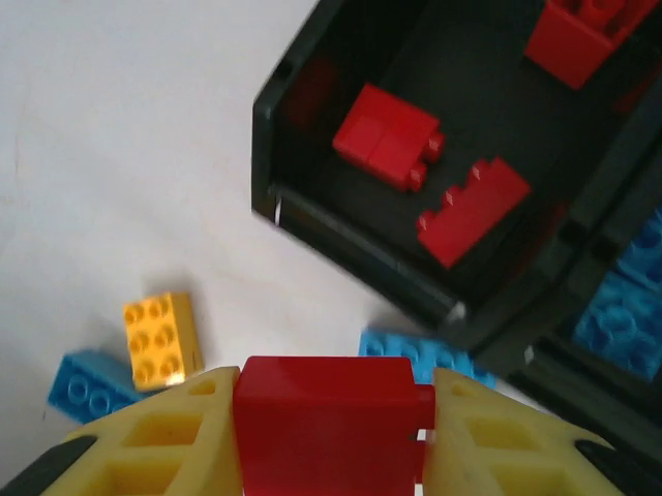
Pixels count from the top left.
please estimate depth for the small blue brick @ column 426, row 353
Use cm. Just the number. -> 18.8
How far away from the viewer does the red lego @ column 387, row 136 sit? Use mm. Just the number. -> 184
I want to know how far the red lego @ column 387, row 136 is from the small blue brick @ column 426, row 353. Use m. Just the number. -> 0.101
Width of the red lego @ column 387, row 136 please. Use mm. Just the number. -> 46
